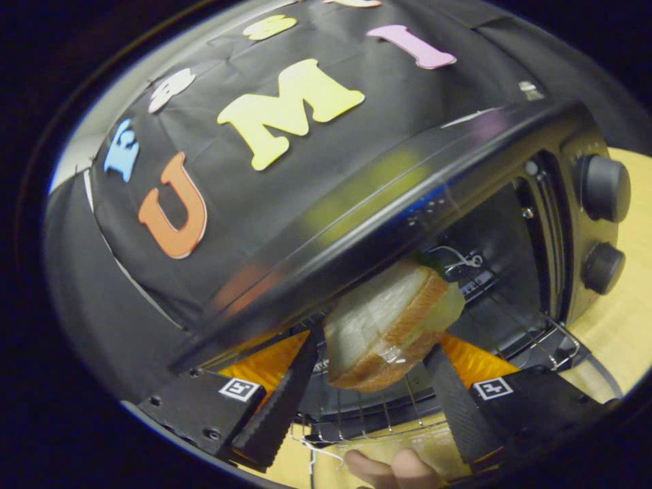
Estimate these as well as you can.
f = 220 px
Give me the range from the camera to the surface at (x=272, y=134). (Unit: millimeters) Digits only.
458
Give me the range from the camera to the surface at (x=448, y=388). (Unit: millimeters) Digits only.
66
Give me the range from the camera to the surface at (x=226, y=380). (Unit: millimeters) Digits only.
71
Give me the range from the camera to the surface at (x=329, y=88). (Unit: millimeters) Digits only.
415
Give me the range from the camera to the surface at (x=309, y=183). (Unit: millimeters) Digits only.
476
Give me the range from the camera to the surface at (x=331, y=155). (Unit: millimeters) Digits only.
457
